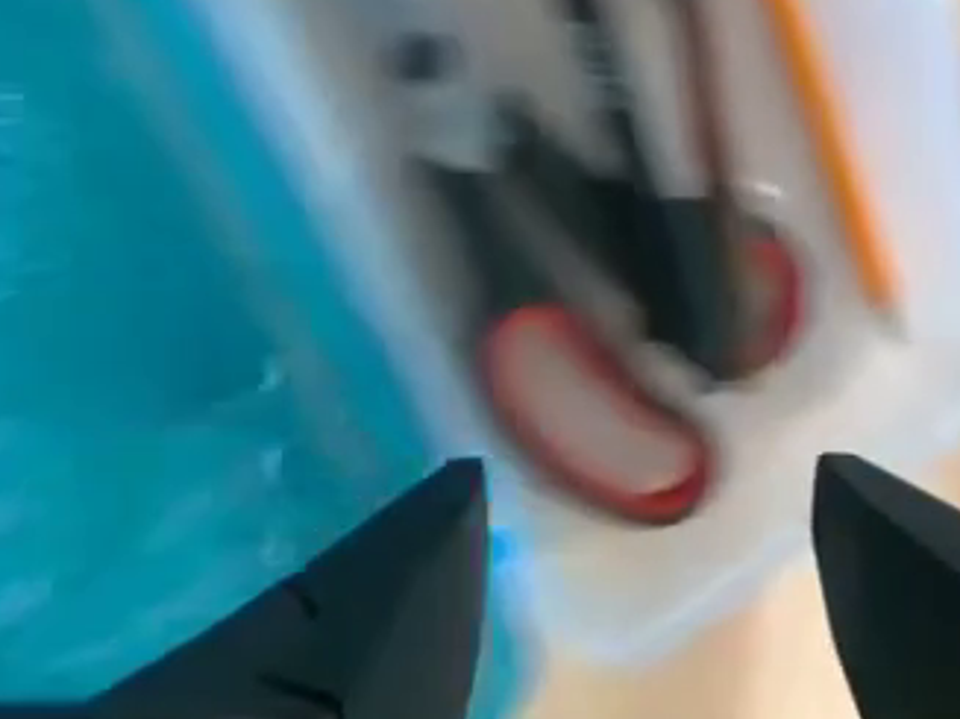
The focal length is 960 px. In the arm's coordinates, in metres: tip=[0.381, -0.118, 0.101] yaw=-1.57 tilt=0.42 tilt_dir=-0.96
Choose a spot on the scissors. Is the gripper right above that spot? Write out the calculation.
Scissors: at (617, 397)
Going straight down, the gripper lands at: (469, 378)
Offset right in the picture ≈ 0.035 m
Offset up in the picture ≈ -0.006 m
Picture right, in the arm's axes = (cos(yaw), sin(yaw)) = (cos(-1.57), sin(-1.57)) = (0.001, -1.000)
Picture up, in the arm's axes = (-sin(yaw), cos(yaw)) = (1.000, 0.001)
Move = offset right × picture right + offset up × picture up = 0.035 × (0.001, -1.000) + (-0.006) × (1.000, 0.001) = (-0.006, -0.035) m
Target = tip + move = (0.381, -0.118) + (-0.006, -0.035) = (0.375, -0.153) m
Length of the move = √((-0.006)² + (-0.035)²) = 0.036 m
Lined up (within 0.02 m)? 0.036 ≥ 0.02, so no
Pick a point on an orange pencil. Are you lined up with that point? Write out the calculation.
Orange pencil: at (802, 60)
Going straight down, the gripper lands at: (469, 378)
Offset right in the picture ≈ 0.079 m
Offset up in the picture ≈ 0.071 m
Picture right, in the arm's axes = (cos(yaw), sin(yaw)) = (cos(-1.57), sin(-1.57)) = (0.001, -1.000)
Picture up, in the arm's axes = (-sin(yaw), cos(yaw)) = (1.000, 0.001)
Move = offset right × picture right + offset up × picture up = 0.079 × (0.001, -1.000) + 0.071 × (1.000, 0.001) = (0.071, -0.079) m
Target = tip + move = (0.381, -0.118) + (0.071, -0.079) = (0.452, -0.197) m
Length of the move = √(0.071² + (-0.079)²) = 0.106 m
Lined up (within 0.02 m)? 0.106 ≥ 0.02, so no
